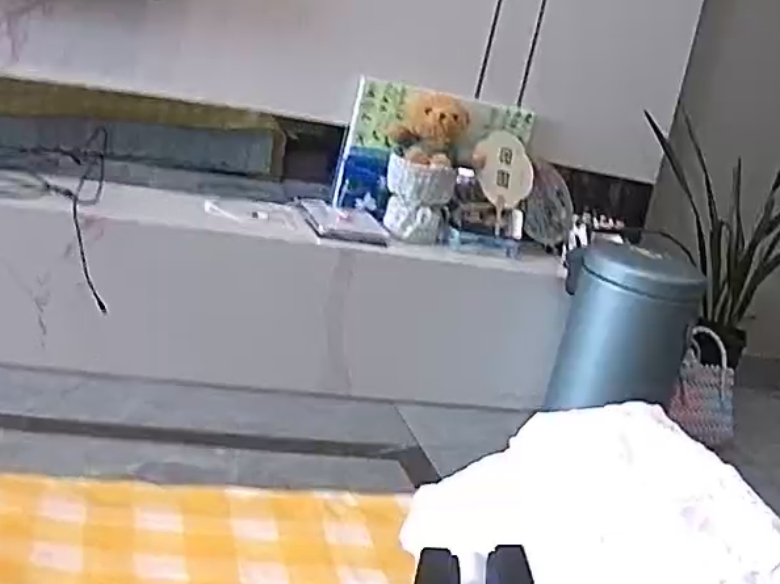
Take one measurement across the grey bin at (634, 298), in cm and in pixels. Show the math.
Actual size ≈ 21.8 cm
Edge pixels: (568, 321), (685, 341)
Apparent size = sqrt((685 - 568)^2 + (341 - 321)^2) = 119 px
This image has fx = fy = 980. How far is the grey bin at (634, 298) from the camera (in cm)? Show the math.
Distance from the camera = focal length * actual size / apparent size = 980 * 21.8 / 119 = 179.5 cm
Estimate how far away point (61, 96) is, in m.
1.646
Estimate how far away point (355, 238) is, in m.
1.744
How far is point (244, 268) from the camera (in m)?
1.639
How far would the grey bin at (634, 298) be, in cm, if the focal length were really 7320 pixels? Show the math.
Distance from the camera = focal length * actual size / apparent size = 7320 * 21.8 / 119 = 1341.0 cm
